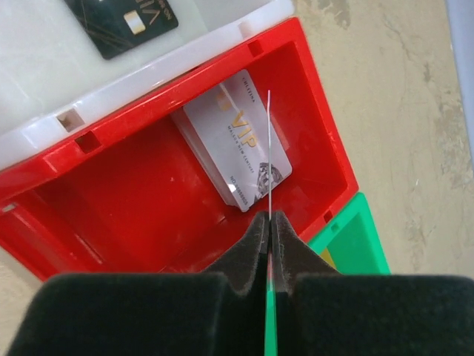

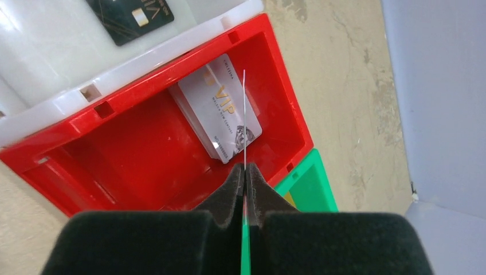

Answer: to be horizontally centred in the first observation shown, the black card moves right.
